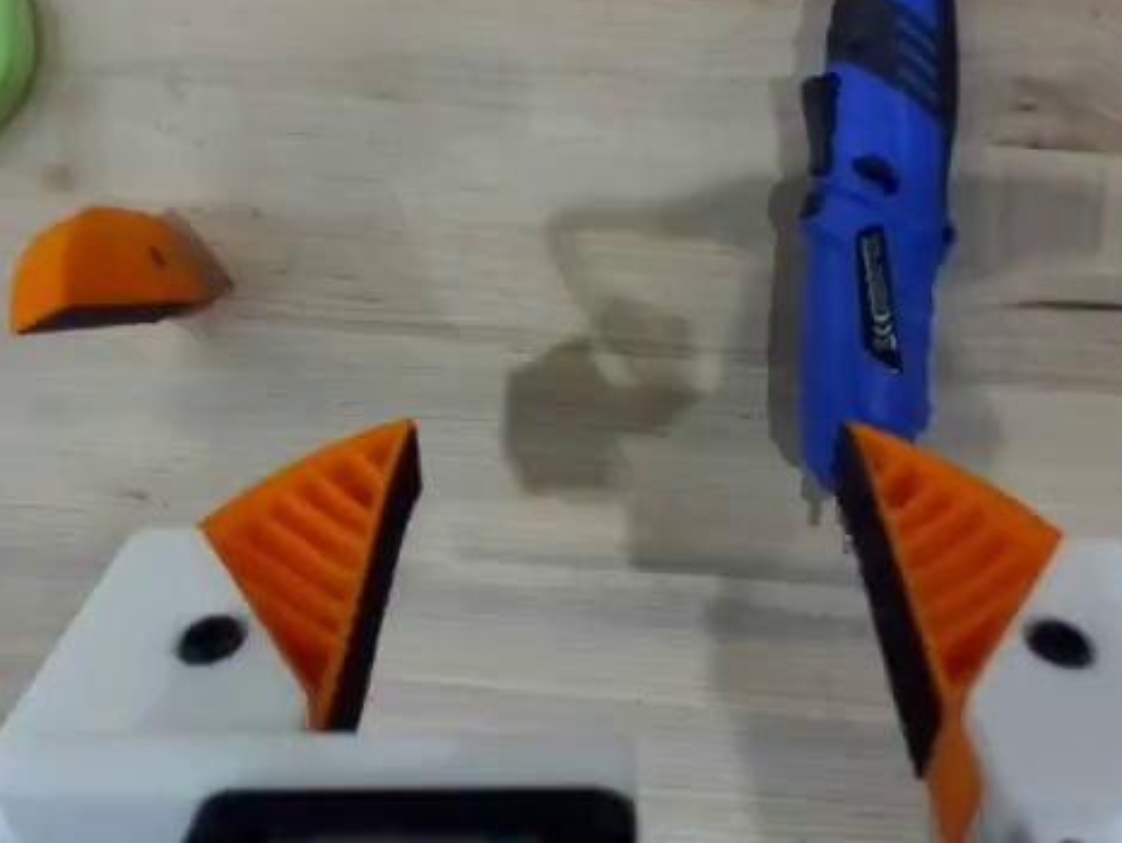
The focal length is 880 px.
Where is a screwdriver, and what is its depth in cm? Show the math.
Location: (877, 217)
Edge pixels: (795, 233), (952, 240)
Size in the image = √((952 − 795)² + (240 − 233)²) = 157 px
Real size ≈ 5.6 cm
Distance = focal length × real size / size in the image = 880 × 5.6 / 157 = 31.4 cm
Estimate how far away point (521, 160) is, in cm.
34.4
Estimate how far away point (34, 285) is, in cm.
27.5
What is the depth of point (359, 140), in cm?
34.4
